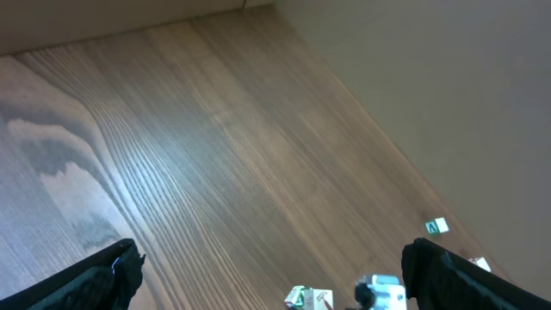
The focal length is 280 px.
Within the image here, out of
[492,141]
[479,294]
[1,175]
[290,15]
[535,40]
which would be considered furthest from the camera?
[290,15]

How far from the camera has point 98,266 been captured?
2.92 inches

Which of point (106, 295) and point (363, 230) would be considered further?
point (363, 230)

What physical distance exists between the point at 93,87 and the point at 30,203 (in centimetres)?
20.6

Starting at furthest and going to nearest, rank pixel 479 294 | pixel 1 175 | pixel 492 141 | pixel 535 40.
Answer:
1. pixel 492 141
2. pixel 535 40
3. pixel 1 175
4. pixel 479 294

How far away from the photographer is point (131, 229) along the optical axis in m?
0.40

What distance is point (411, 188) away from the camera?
667 millimetres

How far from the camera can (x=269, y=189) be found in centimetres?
51.3

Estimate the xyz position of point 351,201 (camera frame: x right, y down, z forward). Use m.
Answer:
(0.155, 0.096, 0.576)

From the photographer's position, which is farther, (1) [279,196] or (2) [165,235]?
(1) [279,196]

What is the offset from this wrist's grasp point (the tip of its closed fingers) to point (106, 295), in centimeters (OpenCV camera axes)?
(-4.9, 0.7, -1.5)

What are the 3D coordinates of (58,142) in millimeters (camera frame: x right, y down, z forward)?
(-323, -19, 408)

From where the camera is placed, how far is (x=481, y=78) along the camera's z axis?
20.54 inches

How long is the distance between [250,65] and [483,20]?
1.477 ft

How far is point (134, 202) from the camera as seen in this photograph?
41.4 cm

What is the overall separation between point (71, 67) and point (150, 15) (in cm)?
18.1

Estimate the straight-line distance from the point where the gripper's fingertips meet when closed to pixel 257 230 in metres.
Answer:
0.39

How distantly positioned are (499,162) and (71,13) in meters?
0.83

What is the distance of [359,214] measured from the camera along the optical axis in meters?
0.57

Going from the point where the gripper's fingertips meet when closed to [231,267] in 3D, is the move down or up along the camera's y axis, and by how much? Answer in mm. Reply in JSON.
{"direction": "down", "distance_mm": 137}

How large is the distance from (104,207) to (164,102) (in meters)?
0.21

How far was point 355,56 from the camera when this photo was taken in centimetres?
68.5

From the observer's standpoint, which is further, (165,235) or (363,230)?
(363,230)

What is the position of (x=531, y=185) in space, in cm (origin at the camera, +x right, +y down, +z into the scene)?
(49.9, 5.9, 54.0)

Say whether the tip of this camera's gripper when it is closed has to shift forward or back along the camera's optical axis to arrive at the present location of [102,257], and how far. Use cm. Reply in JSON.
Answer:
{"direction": "back", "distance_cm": 1.8}

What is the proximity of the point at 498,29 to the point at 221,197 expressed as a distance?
55.3cm

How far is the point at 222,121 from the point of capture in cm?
53.8
